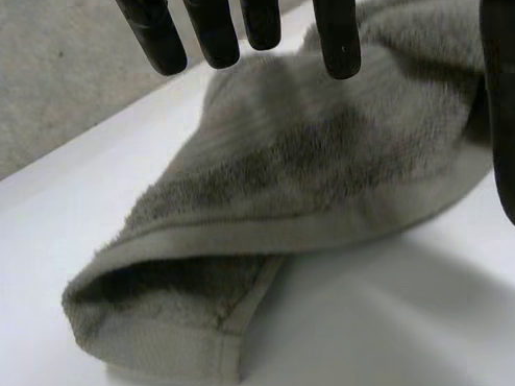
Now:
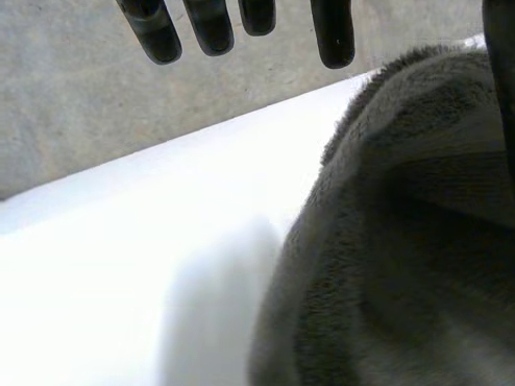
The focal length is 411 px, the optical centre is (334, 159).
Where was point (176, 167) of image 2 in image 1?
[31, 190]
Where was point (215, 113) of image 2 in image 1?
[73, 124]
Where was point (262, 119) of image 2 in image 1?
[122, 120]
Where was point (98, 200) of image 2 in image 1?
out of view
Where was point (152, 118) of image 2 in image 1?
[2, 146]
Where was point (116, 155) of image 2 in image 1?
out of view
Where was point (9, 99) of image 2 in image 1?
out of view
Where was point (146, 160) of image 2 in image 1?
[2, 191]
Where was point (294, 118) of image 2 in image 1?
[152, 111]
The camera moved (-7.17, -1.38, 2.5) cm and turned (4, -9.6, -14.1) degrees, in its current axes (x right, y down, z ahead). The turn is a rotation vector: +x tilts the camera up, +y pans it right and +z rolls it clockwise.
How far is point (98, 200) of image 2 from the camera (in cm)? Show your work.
Same point in image 1: out of view, so can't triangulate
Depth by eye ≈ 40.8 cm
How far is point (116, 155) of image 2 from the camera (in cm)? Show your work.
Same point in image 1: out of view, so can't triangulate
Depth by eye ≈ 56.4 cm
